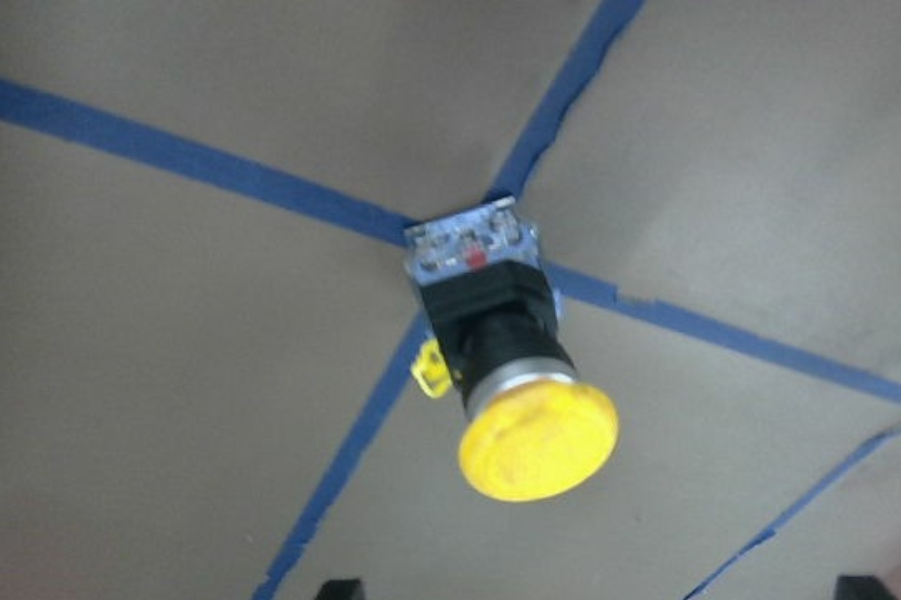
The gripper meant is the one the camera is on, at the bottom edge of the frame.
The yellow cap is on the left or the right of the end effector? left
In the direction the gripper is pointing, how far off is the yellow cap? about 1.7 centimetres
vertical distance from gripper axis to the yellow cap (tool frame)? 2.8 centimetres up
